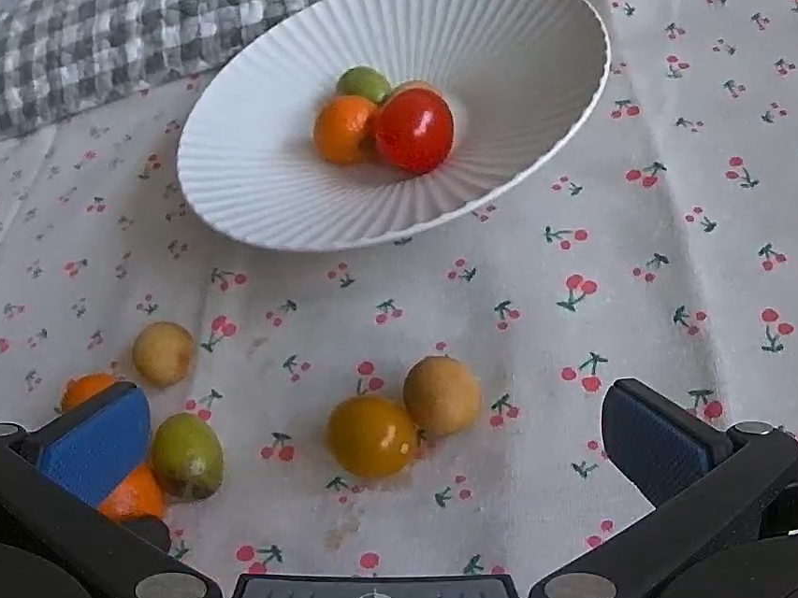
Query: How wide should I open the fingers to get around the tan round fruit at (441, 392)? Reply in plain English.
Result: The estimated width of the tan round fruit at (441, 392) is 2.5 centimeters.
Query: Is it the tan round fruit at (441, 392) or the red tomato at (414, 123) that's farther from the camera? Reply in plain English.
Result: Seen from the camera, of the tan round fruit at (441, 392) and the red tomato at (414, 123) the further one is the red tomato.
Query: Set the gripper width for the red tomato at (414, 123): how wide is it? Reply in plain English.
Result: The true width of the red tomato at (414, 123) is 3.6 centimeters.
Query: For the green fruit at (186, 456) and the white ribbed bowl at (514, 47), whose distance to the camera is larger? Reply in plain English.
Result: In this photo, of the green fruit at (186, 456) and the white ribbed bowl at (514, 47), the more distant one is the white ribbed bowl.
